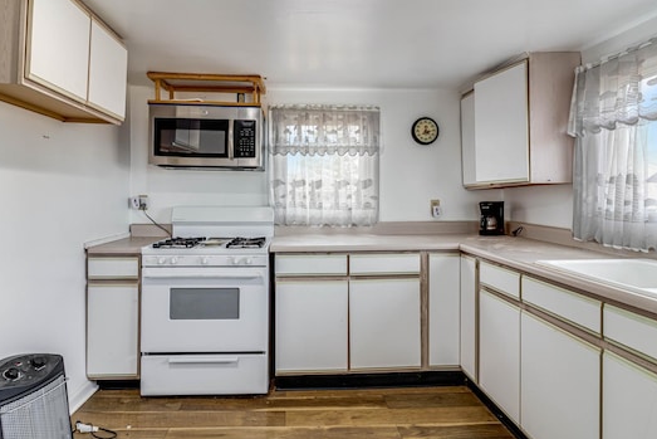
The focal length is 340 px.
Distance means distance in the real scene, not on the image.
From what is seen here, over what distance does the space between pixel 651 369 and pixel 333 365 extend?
1514mm

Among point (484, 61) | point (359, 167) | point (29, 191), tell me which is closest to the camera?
point (29, 191)

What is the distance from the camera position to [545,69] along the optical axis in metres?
2.07

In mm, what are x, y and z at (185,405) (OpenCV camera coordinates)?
(-852, 1096, 1977)

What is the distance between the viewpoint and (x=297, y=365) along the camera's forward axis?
2167 millimetres

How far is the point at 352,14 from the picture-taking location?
63.3 inches

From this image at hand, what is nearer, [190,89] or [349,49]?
[349,49]

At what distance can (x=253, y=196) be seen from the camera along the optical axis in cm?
267

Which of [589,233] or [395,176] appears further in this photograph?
[395,176]

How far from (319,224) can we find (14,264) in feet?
6.02

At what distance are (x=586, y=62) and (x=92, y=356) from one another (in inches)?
136

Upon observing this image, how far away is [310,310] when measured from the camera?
2.17m

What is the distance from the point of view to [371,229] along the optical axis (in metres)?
2.76

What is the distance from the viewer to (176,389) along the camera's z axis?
6.61 ft

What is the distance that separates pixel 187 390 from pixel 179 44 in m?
2.06

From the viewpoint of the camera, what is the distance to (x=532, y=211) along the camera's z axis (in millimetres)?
2522

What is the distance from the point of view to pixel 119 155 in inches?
94.8

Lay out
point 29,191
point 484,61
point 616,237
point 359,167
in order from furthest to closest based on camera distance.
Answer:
1. point 359,167
2. point 484,61
3. point 616,237
4. point 29,191

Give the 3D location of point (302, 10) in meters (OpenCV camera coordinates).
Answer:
(-0.13, -0.99, 1.56)

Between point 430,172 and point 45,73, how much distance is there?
2538mm

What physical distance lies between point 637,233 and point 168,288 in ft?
8.16

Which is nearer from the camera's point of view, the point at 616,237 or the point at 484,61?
the point at 616,237

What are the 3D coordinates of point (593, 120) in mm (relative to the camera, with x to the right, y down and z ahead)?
(1428, -542, 1909)
